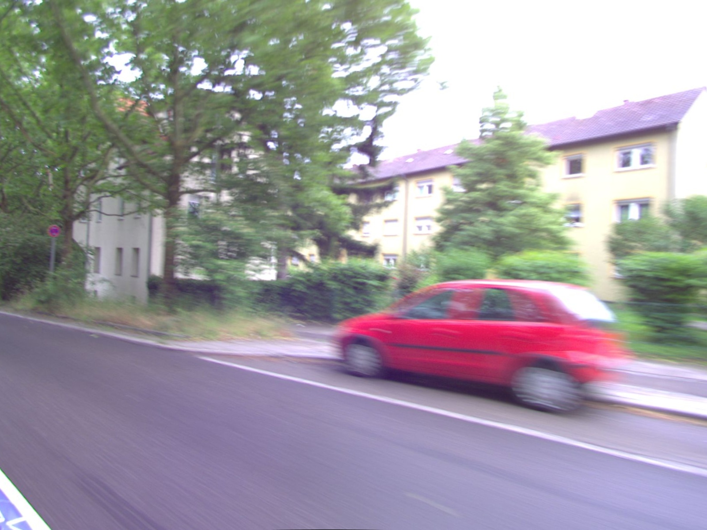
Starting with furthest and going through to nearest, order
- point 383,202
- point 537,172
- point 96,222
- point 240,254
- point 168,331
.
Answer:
point 96,222 → point 383,202 → point 537,172 → point 240,254 → point 168,331

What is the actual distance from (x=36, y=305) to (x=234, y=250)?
10.4 meters

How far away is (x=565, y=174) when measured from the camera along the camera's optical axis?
2634 cm

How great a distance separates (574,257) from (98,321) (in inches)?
493

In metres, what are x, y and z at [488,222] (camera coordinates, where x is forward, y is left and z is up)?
(16.00, -4.78, 1.46)

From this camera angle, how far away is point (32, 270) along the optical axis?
16.9 m

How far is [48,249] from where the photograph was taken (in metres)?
17.6

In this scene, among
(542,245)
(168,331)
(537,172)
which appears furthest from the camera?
(537,172)

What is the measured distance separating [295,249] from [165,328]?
392 cm

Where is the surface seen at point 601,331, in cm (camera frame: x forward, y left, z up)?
(487, -264, -70)

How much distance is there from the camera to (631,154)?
27.2 m

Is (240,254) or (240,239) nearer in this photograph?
(240,239)

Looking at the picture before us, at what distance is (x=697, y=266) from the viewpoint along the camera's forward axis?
33.1ft

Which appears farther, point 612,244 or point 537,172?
point 612,244

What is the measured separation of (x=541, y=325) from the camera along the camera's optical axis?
16.2ft

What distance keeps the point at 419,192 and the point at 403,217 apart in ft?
7.52

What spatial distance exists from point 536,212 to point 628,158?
18.5m

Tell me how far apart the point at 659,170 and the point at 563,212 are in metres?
10.8

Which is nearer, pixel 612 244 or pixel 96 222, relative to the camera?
pixel 612 244

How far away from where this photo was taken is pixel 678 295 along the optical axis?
10.2 m

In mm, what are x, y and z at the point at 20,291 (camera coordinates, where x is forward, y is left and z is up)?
(17268, 13605, -1052)

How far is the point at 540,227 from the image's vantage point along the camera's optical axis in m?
13.8

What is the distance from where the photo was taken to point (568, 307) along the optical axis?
4832 mm
